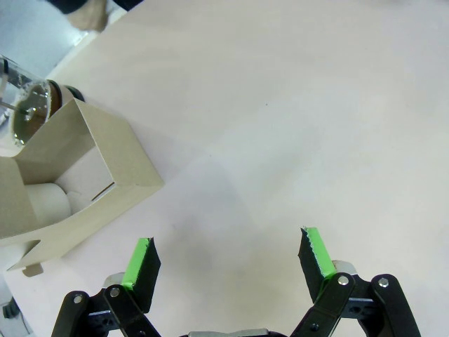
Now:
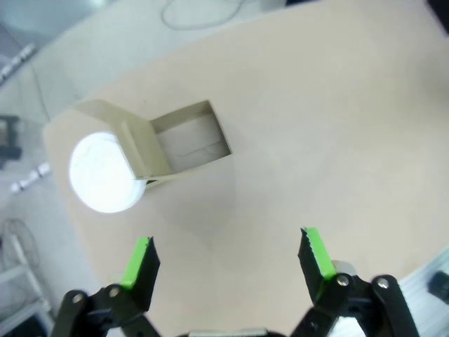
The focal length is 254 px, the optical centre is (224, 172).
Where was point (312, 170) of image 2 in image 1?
[304, 179]
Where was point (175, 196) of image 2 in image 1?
[100, 259]
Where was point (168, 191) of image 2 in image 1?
[90, 251]
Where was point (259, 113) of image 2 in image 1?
[194, 105]
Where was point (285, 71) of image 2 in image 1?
[225, 33]
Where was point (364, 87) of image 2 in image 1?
[358, 26]
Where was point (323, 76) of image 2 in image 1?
[287, 23]
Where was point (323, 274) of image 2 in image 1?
on the gripper
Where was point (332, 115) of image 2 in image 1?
[319, 78]
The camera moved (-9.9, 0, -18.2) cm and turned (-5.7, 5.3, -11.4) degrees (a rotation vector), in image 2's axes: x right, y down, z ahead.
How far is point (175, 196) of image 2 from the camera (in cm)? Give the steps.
Same point in image 1: (100, 259)
Lens distortion: too large to triangulate
Depth by eye ≈ 43.5 cm
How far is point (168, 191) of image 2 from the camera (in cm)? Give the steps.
Same point in image 1: (90, 251)
Lens distortion: too large to triangulate
Depth by eye ≈ 43.5 cm
